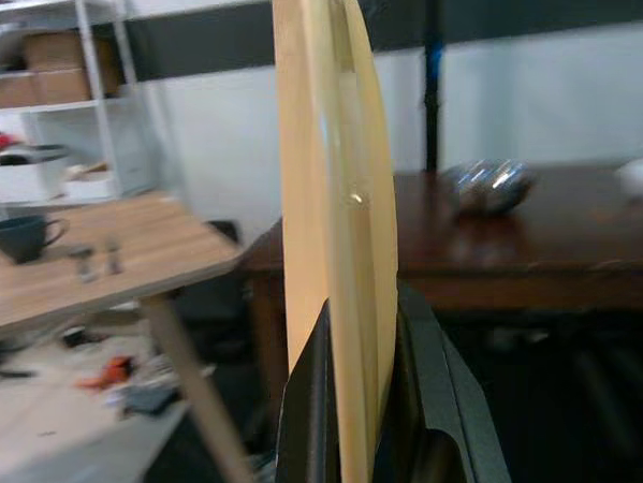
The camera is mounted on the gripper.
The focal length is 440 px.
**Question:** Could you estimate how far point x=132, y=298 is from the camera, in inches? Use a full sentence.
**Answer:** Looking through the camera, point x=132, y=298 is about 23.6 in away.

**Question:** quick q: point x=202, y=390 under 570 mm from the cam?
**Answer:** No

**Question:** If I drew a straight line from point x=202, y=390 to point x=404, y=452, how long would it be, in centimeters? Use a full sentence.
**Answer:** The Euclidean distance from point x=202, y=390 to point x=404, y=452 measures 78.6 cm.

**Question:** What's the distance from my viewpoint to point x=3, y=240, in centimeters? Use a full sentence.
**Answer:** The z-distance from the camera to point x=3, y=240 is 70.2 cm.

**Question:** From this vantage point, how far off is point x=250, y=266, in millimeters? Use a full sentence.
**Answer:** From the lens, point x=250, y=266 is about 624 mm away.

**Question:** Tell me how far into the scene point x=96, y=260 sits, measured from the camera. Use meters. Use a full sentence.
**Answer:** From the viewpoint of this photo, point x=96, y=260 is 0.676 m away.

